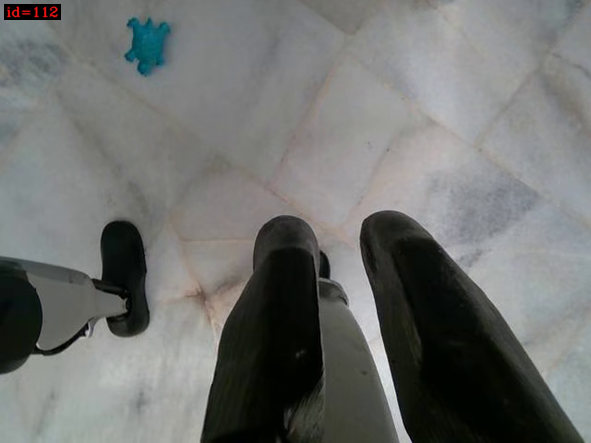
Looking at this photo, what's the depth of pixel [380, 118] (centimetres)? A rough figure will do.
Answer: 62 cm.
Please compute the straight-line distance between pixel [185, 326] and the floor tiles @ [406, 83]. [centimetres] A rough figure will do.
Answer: 56 cm.
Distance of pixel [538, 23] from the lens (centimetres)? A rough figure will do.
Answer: 62 cm.
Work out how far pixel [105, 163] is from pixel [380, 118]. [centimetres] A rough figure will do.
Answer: 48 cm.
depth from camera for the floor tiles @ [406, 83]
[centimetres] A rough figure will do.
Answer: 62 cm.
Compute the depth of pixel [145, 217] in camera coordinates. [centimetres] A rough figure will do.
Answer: 63 cm.
